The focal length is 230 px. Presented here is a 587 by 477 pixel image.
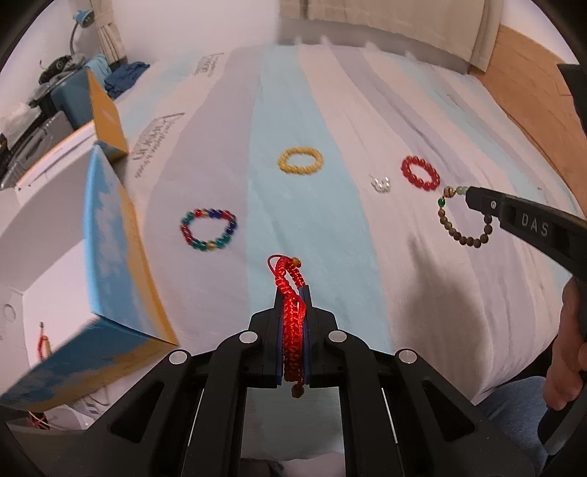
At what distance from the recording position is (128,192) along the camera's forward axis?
0.286 meters

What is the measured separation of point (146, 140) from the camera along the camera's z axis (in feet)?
1.264

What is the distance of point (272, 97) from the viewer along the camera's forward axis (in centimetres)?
47.1

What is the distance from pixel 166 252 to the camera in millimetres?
237

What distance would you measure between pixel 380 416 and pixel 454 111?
2.880ft

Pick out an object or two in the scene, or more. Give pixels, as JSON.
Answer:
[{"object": "red braided cord bracelet", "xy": [291, 312]}, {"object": "white box", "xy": [40, 206]}]

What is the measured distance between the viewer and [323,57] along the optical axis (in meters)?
0.684

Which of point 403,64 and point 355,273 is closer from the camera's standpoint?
point 355,273

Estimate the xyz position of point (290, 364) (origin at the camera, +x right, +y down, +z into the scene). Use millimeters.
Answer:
(-1, 51, 84)

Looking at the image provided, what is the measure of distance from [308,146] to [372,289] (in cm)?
24.6

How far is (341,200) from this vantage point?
0.926ft

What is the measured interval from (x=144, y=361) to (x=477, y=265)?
41.3cm

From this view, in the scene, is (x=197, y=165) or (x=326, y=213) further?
(x=197, y=165)

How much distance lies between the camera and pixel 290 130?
1.237 ft

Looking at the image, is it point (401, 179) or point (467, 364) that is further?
point (401, 179)

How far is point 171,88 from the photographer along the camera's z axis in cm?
57.7

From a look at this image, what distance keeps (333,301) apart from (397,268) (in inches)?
3.32

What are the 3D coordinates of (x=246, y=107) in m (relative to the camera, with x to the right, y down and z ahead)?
(-0.104, -0.304, 0.440)
